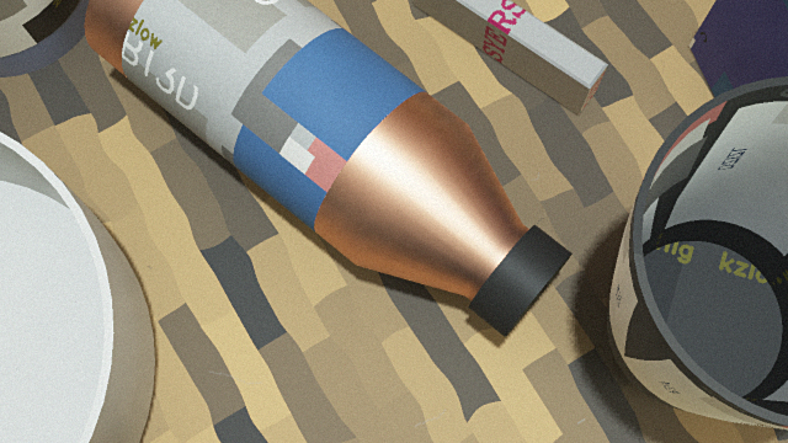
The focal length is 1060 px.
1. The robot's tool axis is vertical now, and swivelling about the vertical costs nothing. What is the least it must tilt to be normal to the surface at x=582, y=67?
roughly 0 degrees
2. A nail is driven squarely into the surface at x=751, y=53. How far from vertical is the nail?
roughly 90 degrees
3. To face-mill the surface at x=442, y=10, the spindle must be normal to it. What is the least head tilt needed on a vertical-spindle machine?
roughly 90 degrees
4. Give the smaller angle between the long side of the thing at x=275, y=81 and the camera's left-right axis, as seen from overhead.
roughly 40 degrees
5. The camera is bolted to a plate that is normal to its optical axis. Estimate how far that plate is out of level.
roughly 15 degrees
